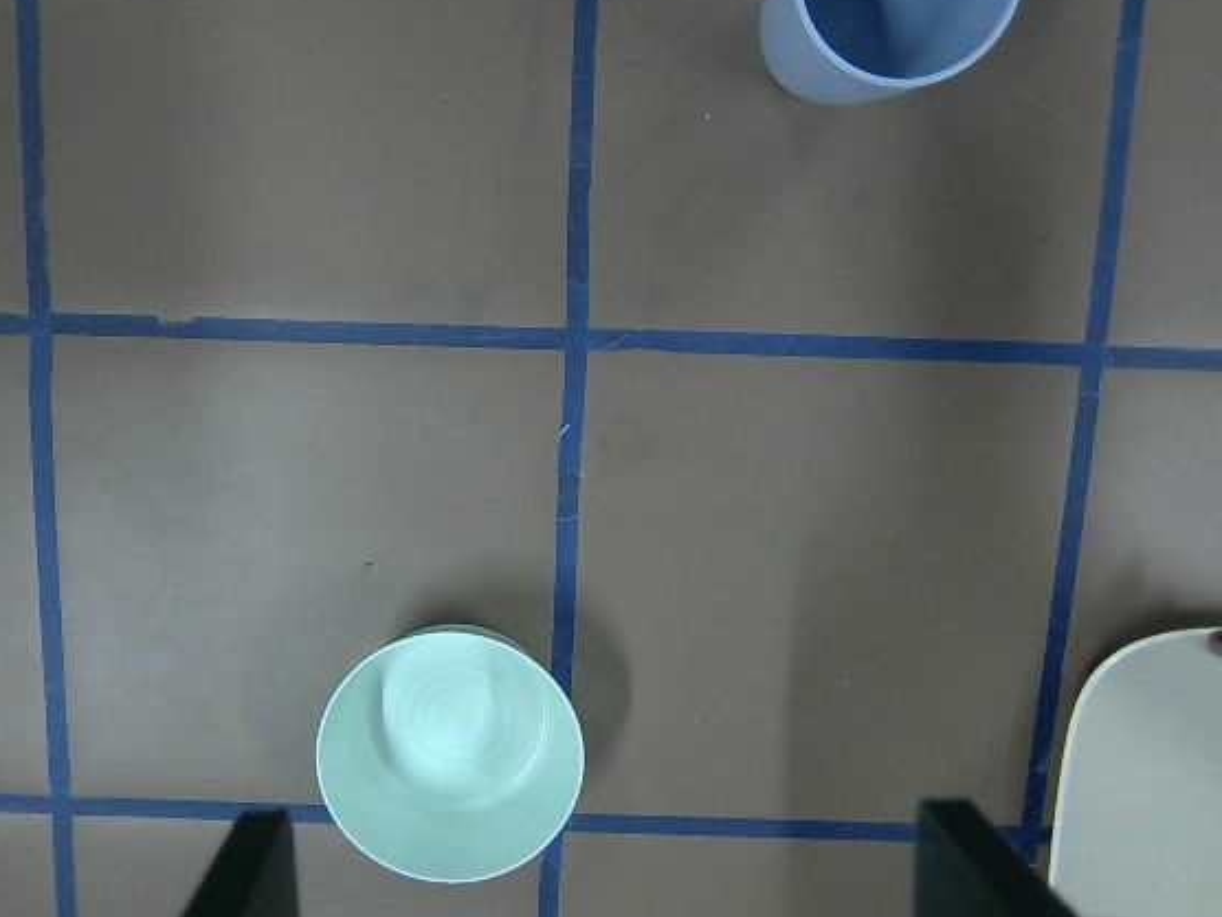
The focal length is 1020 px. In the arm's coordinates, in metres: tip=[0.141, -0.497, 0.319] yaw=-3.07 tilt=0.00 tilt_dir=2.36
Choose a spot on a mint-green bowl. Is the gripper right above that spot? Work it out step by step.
Mint-green bowl: pixel (451, 753)
Going straight down, the gripper lands at: (553, 514)
Gap right in the picture: about -0.052 m
Gap up in the picture: about -0.117 m
Picture right, in the arm's axes = (cos(yaw), sin(yaw)) = (cos(-3.07), sin(-3.07)) = (-0.997, -0.072)
Picture up, in the arm's axes = (-sin(yaw), cos(yaw)) = (0.072, -0.997)
Move = gap right * picture right + gap up * picture up = -0.052 * (-0.997, -0.072) + (-0.117) * (0.072, -0.997) = (0.043, 0.120) m
New position = tip + move = (0.141, -0.497) + (0.043, 0.120) = (0.184, -0.377) m
Length of the move = sqrt(0.043^2 + 0.120^2) = 0.127 m
Lined up (within 0.02 m)? 0.127 >= 0.02, so no
